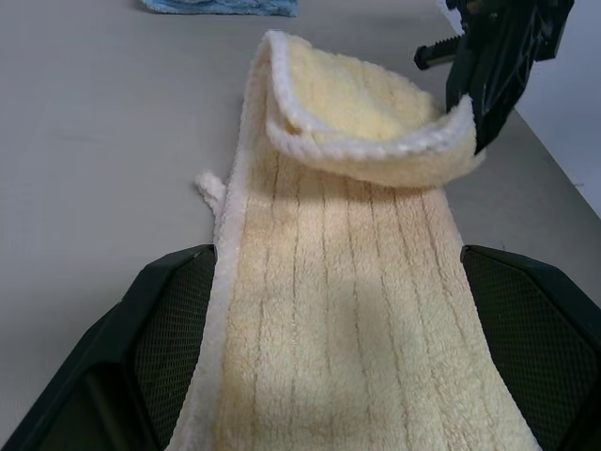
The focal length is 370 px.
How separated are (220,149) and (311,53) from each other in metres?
0.081

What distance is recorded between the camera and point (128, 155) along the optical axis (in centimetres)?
21.8

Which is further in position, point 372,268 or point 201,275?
point 372,268

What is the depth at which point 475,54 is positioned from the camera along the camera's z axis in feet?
0.584

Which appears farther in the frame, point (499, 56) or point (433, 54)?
point (433, 54)

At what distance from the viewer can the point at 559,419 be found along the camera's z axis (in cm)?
6.5

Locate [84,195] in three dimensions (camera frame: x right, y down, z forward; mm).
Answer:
(-113, -16, 194)

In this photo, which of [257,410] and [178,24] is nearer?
[257,410]

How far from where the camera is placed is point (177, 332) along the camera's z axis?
7.4 cm

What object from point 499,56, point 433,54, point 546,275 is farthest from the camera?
point 433,54

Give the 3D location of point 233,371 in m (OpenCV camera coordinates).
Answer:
(-0.023, 0.049, 0.125)

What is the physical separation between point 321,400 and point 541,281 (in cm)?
8.2

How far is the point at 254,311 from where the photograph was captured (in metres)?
0.139

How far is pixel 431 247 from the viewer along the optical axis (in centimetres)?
16.7

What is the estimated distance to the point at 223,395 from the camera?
0.395 ft

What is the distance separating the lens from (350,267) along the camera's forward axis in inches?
6.23

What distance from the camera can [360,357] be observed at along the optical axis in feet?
0.447

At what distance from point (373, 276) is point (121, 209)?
0.131m

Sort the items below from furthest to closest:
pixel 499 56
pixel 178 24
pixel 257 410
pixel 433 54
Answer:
pixel 178 24
pixel 433 54
pixel 499 56
pixel 257 410

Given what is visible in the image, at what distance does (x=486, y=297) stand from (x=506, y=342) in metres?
0.013

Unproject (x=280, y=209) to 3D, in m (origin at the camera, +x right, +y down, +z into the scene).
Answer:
(-0.010, -0.008, 0.177)

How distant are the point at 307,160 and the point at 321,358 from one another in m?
0.077

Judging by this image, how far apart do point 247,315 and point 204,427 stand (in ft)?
0.129
